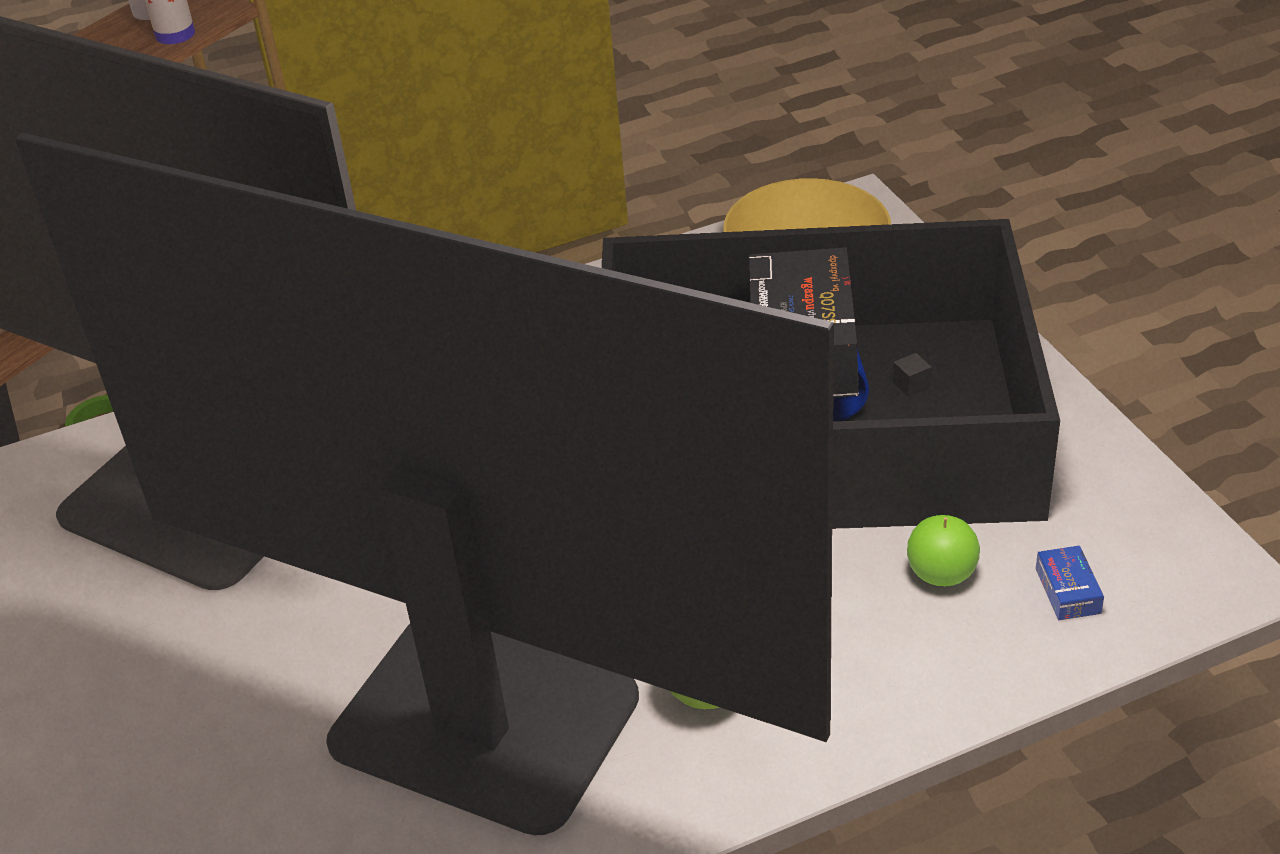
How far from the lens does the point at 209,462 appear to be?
133.1 centimetres

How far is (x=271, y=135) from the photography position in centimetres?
122.0

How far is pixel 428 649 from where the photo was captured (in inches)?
51.57

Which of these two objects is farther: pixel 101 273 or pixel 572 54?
pixel 572 54

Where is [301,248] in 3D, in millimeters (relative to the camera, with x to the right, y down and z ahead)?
(-222, -117, 1118)

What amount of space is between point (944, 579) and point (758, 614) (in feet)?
1.148

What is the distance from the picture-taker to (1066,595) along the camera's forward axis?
1.427 m

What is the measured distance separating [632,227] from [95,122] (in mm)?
1896

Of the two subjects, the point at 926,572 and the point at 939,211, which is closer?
the point at 926,572

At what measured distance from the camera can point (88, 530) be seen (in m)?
1.589

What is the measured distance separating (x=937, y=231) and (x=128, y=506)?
0.822 m

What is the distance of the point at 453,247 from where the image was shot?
3.454 feet

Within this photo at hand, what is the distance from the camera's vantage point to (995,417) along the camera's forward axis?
145.5 centimetres

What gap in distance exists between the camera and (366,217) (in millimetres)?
1075

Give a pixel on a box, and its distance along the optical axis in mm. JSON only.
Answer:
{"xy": [1069, 582], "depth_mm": 1438}

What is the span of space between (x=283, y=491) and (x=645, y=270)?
0.528m

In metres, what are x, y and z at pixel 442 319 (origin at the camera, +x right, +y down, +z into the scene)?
(-0.128, -0.069, 1.100)

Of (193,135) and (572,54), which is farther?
(572,54)
